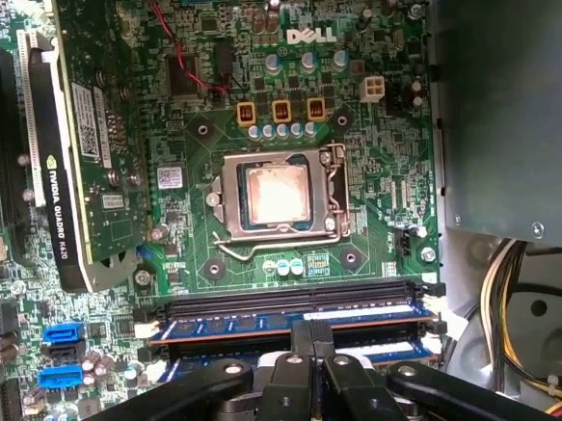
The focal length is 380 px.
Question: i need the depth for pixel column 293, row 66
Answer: 20.5 centimetres

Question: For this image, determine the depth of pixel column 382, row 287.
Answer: 20.6 centimetres

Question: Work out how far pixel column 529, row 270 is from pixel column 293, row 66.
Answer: 18.1 centimetres

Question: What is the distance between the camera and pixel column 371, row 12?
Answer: 19.6 centimetres

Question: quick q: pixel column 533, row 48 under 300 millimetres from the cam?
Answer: yes

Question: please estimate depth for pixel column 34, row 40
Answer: 18.3 centimetres

